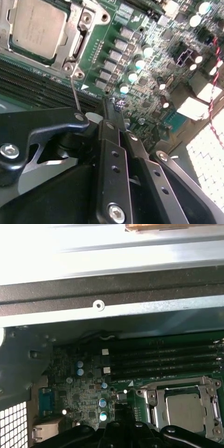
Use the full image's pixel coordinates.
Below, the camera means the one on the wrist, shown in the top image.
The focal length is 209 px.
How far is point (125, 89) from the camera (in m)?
0.20
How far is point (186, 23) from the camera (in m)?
0.17
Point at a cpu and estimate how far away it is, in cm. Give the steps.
Location: (37, 26)
Edges: (15, 18), (61, 36)
Size in the image = sqrt((61 - 15)^2 + (36 - 18)^2) = 49 px
Real size ≈ 4.0 cm
Depth = focal length * real size / size in the image = 209 * 4.0 / 49 = 17.1 cm
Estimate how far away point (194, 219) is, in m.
0.09
